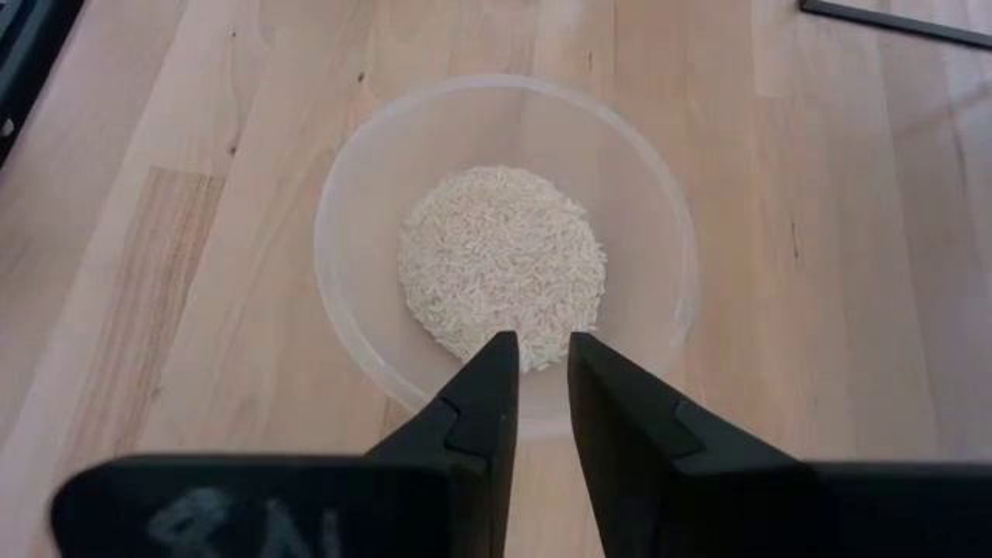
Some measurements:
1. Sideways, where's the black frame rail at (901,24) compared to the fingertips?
10.8 inches to the right or so.
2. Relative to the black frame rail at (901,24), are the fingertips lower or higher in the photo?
In the photo, the fingertips appear lower than the black frame rail at (901,24).
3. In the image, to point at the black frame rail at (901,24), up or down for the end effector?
Shift up, then it points at the black frame rail at (901,24).
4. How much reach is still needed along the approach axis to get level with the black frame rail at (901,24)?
11.5 inches along the approach axis.
